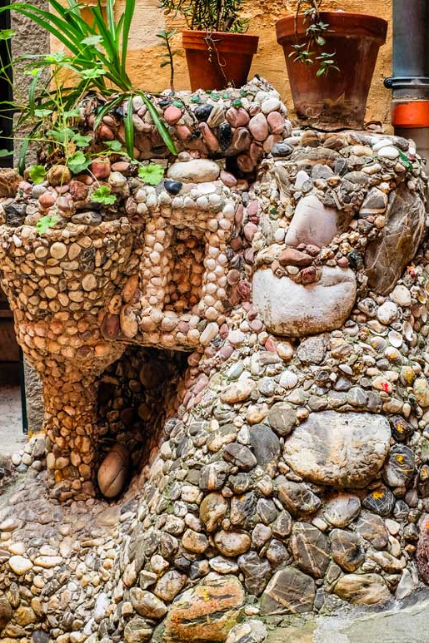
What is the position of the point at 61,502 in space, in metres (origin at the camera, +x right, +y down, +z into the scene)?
(-0.48, 0.57, 2.90)

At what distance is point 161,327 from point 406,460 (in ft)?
2.58

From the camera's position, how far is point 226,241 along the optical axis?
2.55 m

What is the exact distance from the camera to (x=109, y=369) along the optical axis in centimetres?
297

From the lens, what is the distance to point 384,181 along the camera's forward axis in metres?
2.37

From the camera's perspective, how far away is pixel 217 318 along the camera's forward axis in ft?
8.44

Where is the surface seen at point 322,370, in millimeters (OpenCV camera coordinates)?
(274, 124, 2308)

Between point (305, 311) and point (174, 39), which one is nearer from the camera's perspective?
point (305, 311)

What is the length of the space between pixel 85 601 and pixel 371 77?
5.68ft

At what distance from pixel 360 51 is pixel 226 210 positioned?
0.60 metres

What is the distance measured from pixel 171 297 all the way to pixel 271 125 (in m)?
0.57

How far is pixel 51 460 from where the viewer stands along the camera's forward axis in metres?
2.92

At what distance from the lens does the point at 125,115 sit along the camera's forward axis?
8.37 feet

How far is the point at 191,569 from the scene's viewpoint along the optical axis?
7.43 ft

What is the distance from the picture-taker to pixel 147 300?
2.61 metres

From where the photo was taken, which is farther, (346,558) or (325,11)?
(325,11)

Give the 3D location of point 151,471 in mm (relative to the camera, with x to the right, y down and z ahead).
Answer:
(-186, 442, 2723)

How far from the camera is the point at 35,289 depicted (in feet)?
8.29

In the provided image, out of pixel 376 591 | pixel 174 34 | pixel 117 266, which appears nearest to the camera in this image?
pixel 376 591

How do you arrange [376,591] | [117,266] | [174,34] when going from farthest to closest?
[174,34]
[117,266]
[376,591]

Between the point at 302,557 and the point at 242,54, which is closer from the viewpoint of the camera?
the point at 302,557

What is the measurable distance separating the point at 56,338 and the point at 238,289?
0.54 meters

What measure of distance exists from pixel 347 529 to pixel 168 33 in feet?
5.53
